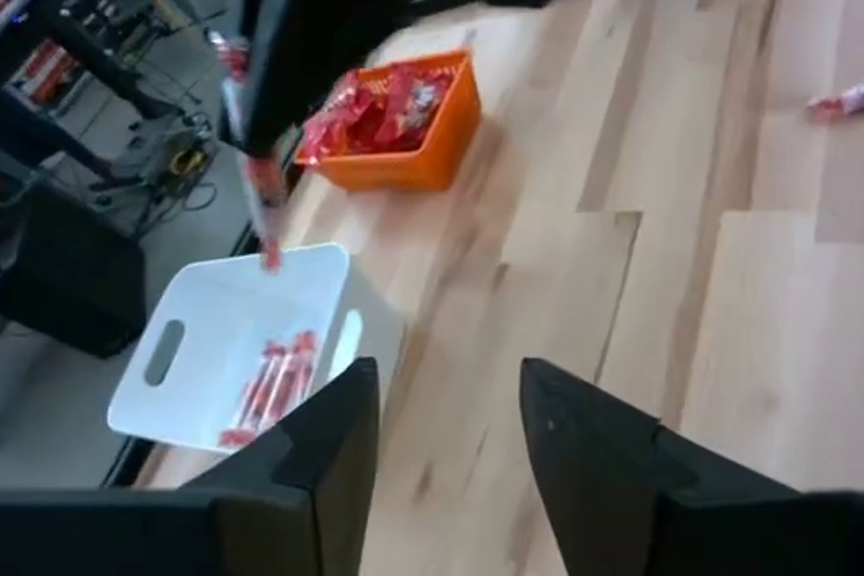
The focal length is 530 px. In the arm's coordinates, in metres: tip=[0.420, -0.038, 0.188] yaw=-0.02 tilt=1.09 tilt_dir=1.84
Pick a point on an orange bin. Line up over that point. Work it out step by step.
Orange bin: pixel (410, 170)
Going straight down, the gripper lands at: (625, 557)
Offset right in the picture ≈ -0.087 m
Offset up in the picture ≈ 0.278 m
Picture right, in the arm's axes = (cos(yaw), sin(yaw)) = (cos(-0.02), sin(-0.02)) = (1.000, -0.020)
Picture up, in the arm's axes = (-sin(yaw), cos(yaw)) = (0.020, 1.000)
Move = offset right * picture right + offset up * picture up = -0.087 * (1.000, -0.020) + 0.278 * (0.020, 1.000) = (-0.081, 0.280) m
Target = tip + move = (0.420, -0.038) + (-0.081, 0.280) = (0.339, 0.242) m
Length of the move = sqrt((-0.081)^2 + 0.280^2) = 0.291 m
Lined up before moving (within 0.02 m)? 0.291 >= 0.02, so no
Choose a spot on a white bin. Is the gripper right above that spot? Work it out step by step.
White bin: pixel (230, 306)
Going straight down, the gripper lands at: (625, 557)
Offset right in the picture ≈ -0.268 m
Offset up in the picture ≈ 0.215 m
Picture right, in the arm's axes = (cos(yaw), sin(yaw)) = (cos(-0.02), sin(-0.02)) = (1.000, -0.020)
Picture up, in the arm's axes = (-sin(yaw), cos(yaw)) = (0.020, 1.000)
Move = offset right * picture right + offset up * picture up = -0.268 * (1.000, -0.020) + 0.215 * (0.020, 1.000) = (-0.264, 0.220) m
Target = tip + move = (0.420, -0.038) + (-0.264, 0.220) = (0.156, 0.182) m
Length of the move = sqrt((-0.264)^2 + 0.220^2) = 0.344 m
Lined up (within 0.02 m)? 0.344 >= 0.02, so no
